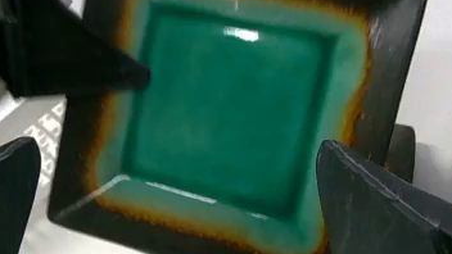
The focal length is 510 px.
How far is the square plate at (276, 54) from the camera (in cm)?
32.4
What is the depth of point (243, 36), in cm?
32.4
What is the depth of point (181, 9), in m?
0.334
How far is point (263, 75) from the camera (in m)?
0.321
